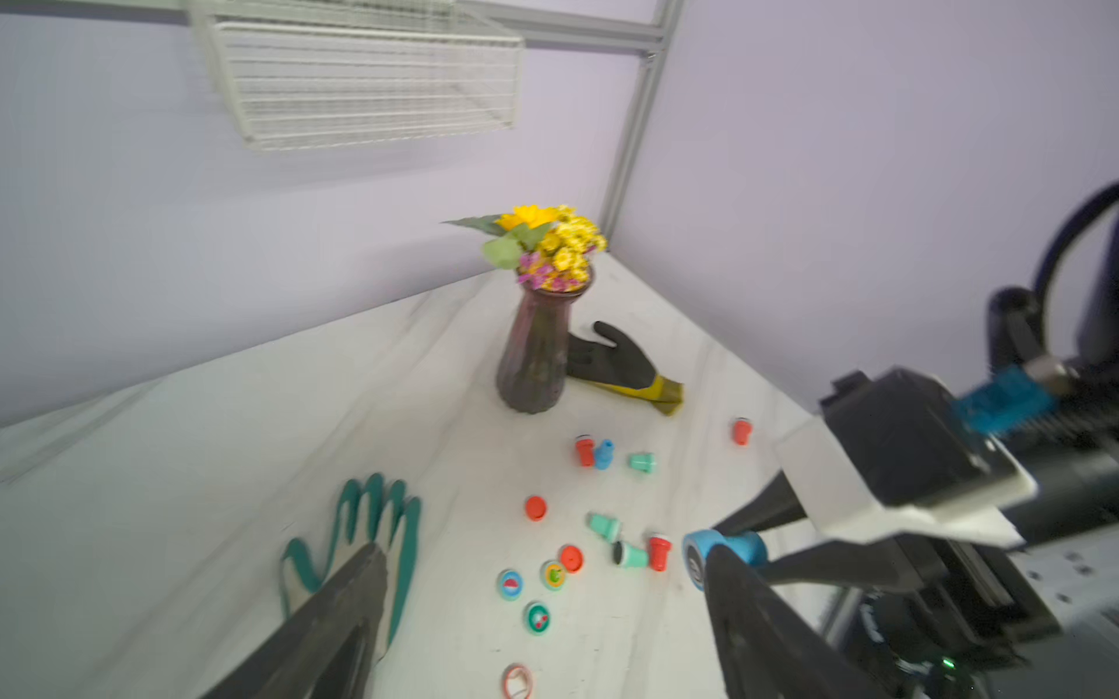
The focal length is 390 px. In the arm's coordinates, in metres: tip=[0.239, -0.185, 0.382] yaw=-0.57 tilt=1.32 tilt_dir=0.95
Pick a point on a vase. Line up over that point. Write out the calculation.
Vase: at (537, 357)
Spot straight below the gripper: below the picture
Offset right in the picture: about 0.028 m
Offset up in the picture: about 0.334 m
Picture right, in the arm's axes = (cos(yaw), sin(yaw)) = (cos(-0.57), sin(-0.57)) = (0.842, -0.540)
Picture up, in the arm's axes = (-sin(yaw), cos(yaw)) = (0.540, 0.842)
Move = offset right * picture right + offset up * picture up = 0.028 * (0.842, -0.540) + 0.334 * (0.540, 0.842) = (0.204, 0.266) m
New position = tip + move = (0.239, -0.185) + (0.204, 0.266) = (0.443, 0.081) m
Length of the move = sqrt(0.204^2 + 0.266^2) = 0.335 m
Lined up already (within 0.02 m)? 0.335 >= 0.02, so no
